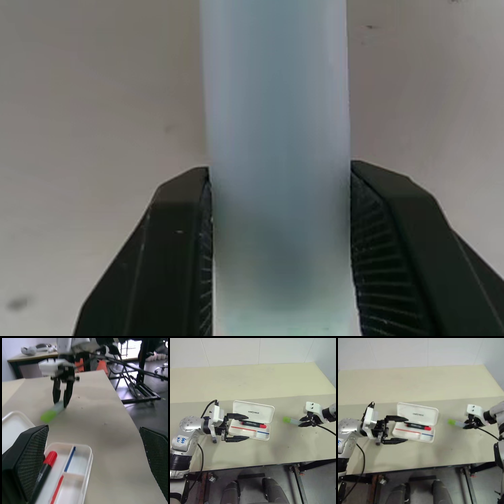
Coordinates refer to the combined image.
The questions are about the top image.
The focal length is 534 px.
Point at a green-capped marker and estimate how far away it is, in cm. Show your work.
Position in the image: (273, 120)
Edges: (204, 84), (347, 77)
Size in pixels = sqrt((347 - 204)**2 + (84 - 77)**2) = 143 px
Real size ~ 2.3 cm
Distance = focal length * real size / size in pixels = 534 * 2.3 / 143 = 8.6 cm
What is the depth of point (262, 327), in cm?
9.0
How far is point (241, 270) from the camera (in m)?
0.09
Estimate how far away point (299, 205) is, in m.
0.09
